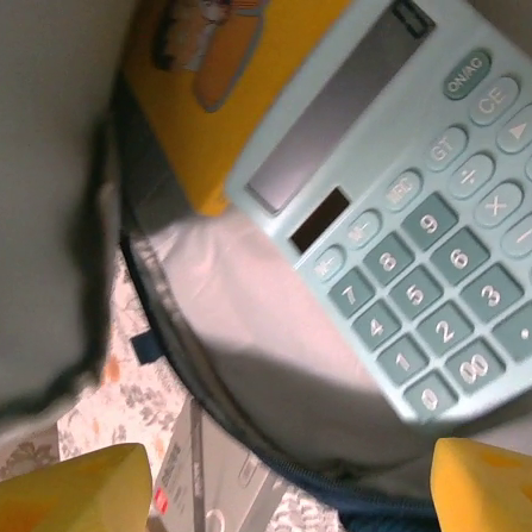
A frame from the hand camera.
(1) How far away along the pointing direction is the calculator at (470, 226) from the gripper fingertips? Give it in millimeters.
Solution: 92 millimeters
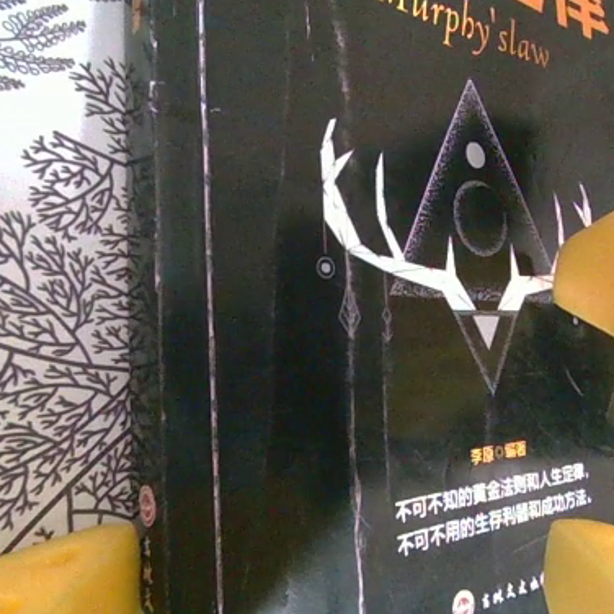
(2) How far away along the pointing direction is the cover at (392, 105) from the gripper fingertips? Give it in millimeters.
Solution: 63 millimeters
